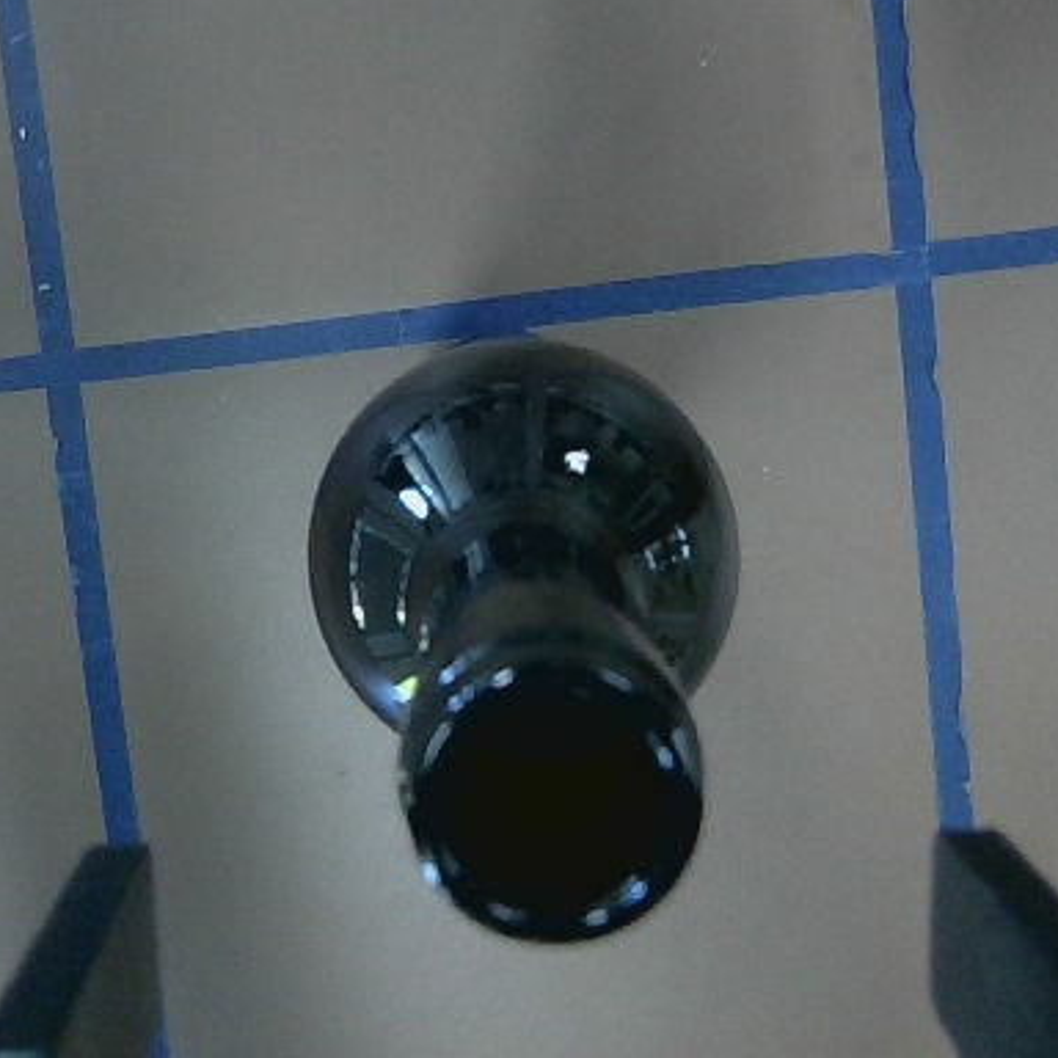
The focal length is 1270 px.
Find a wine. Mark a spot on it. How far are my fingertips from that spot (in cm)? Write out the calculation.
Where the fingertips would meet: pixel (535, 866), depth ≈ 16.0 cm
Wine: pixel (530, 618), depth ≈ 12.4 cm
Ahead = object depth − fingertip depth = 12.4 − 16.0 = -3.6 cm
Right of the fingertips ≈ -0.3 cm
Down from the fingertips ≈ -3.8 cm
Distance = √(ahead² + right² + down²) = √((-3.6)² + (-0.3)² + (-3.8)²) = 5.2 cm
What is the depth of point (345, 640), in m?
0.21
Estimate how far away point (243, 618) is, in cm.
36.9
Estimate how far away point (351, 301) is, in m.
0.36
